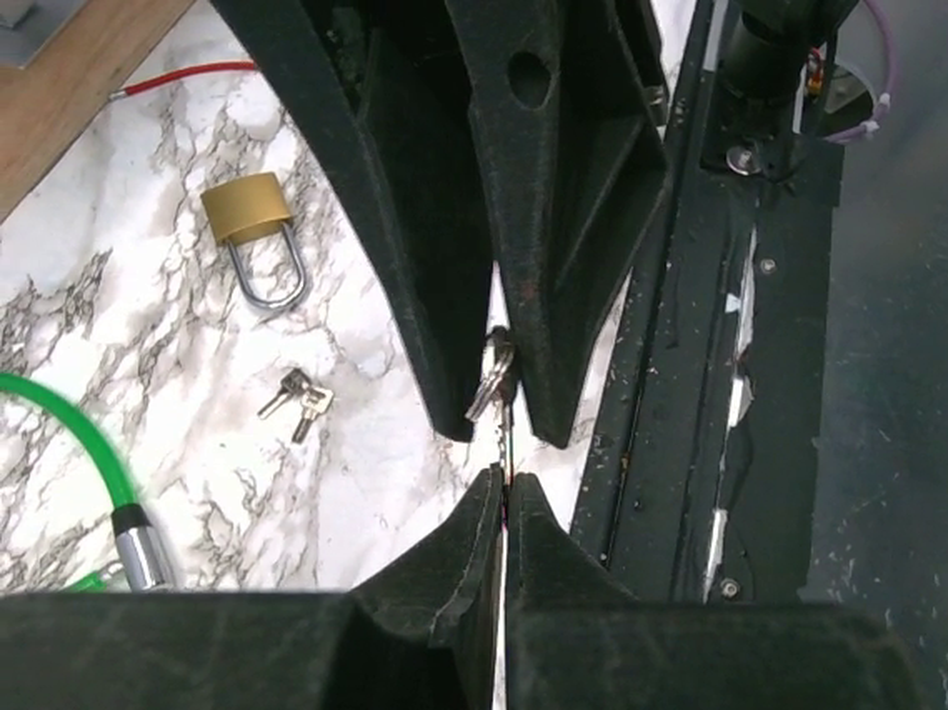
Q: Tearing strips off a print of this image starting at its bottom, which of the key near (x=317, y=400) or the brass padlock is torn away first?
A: the key
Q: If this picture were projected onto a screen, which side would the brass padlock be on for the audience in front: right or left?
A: left
